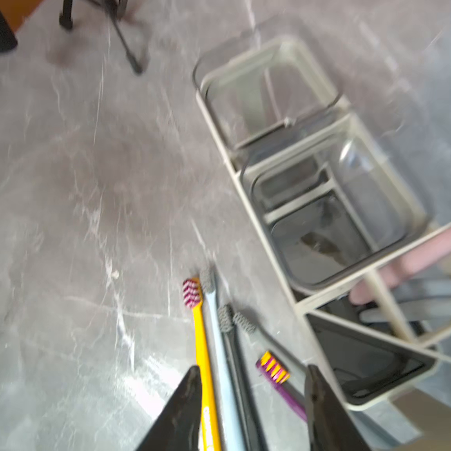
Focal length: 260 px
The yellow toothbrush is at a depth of 229 mm.
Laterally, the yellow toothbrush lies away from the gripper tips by 54 mm to the left.
